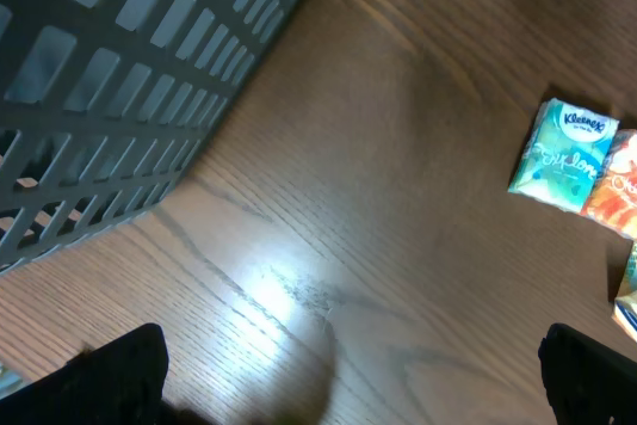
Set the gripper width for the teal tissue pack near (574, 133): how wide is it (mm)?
54 mm

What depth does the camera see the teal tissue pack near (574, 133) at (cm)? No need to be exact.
28 cm

